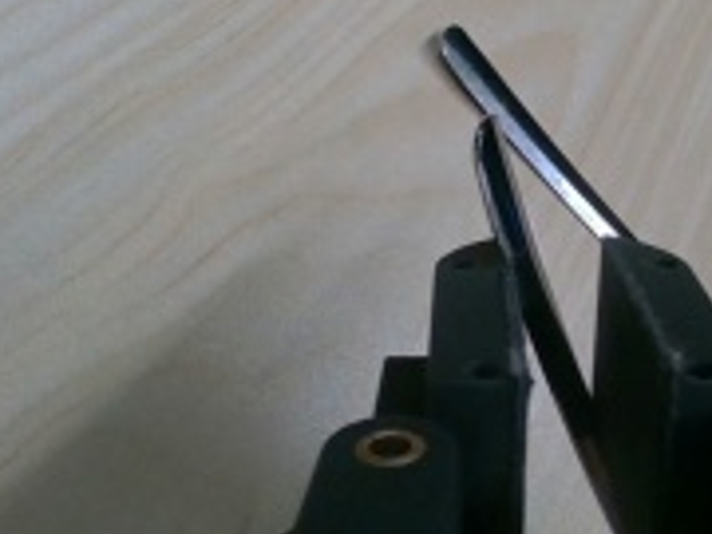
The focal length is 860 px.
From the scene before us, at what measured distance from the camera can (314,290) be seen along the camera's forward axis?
14.2cm

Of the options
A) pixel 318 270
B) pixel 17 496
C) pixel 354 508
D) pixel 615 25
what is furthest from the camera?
pixel 615 25

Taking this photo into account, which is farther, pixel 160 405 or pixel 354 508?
pixel 160 405

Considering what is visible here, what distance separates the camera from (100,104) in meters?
0.138

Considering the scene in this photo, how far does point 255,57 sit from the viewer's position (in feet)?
0.504

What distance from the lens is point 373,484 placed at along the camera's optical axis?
66 mm

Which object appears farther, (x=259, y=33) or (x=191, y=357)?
(x=259, y=33)

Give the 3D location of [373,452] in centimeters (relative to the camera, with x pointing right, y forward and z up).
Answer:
(0.2, 7.1, -1.5)

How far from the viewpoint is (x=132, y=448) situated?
0.122m

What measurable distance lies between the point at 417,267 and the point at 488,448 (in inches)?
3.09

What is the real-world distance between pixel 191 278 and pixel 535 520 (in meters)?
0.070

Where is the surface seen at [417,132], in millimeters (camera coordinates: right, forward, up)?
(12, 163, 26)

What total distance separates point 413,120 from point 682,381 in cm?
10.1

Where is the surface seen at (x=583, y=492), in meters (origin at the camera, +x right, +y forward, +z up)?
(0.041, 0.150, -0.040)

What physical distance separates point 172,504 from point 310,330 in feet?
0.110

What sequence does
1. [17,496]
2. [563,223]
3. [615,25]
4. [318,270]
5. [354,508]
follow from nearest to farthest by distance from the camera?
[354,508], [17,496], [318,270], [563,223], [615,25]

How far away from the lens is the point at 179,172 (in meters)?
0.140

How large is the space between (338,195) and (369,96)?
0.023 meters

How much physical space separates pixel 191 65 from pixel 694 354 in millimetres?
102

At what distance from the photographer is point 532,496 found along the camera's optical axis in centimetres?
14.6

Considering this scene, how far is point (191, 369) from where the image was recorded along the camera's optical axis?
0.129m

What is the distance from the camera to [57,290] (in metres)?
0.125

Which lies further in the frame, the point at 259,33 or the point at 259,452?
the point at 259,33
